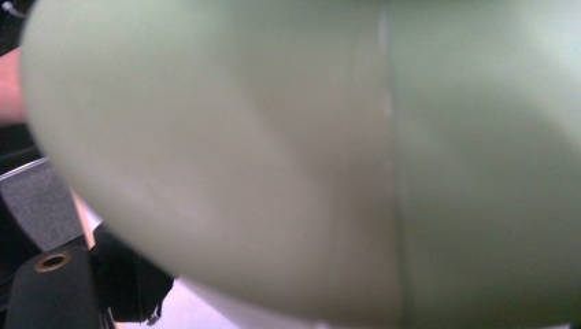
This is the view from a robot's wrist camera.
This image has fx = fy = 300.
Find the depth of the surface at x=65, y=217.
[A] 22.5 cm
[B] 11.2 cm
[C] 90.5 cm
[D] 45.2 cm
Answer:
[C] 90.5 cm
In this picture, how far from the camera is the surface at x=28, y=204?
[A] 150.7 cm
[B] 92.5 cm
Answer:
[B] 92.5 cm
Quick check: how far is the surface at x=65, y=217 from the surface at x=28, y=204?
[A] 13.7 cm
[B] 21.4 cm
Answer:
[A] 13.7 cm
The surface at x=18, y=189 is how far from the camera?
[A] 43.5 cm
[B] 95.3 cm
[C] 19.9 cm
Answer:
[B] 95.3 cm
